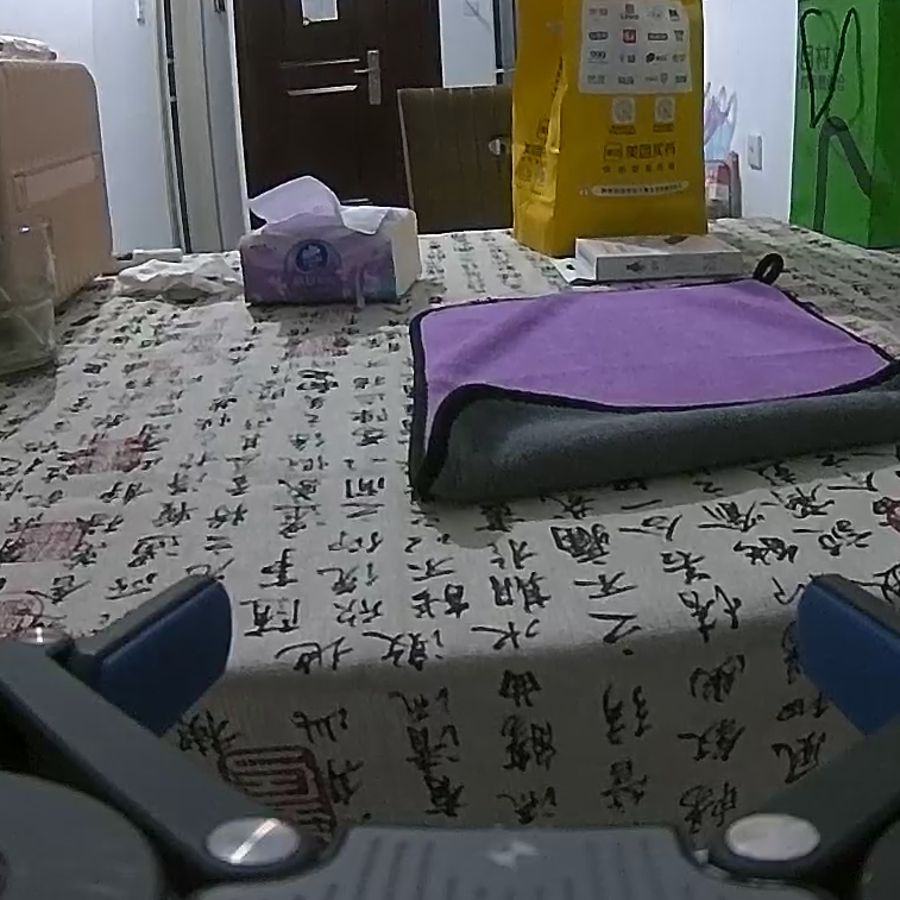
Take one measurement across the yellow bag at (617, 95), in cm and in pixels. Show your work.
True size ≈ 19.2 cm
Opposite edges: (512, 97), (703, 95)
Size in pixels = √((703 − 512)² + (97 − 95)²) = 191 px
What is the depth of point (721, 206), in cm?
242.5
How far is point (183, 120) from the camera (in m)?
3.966
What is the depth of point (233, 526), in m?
0.357
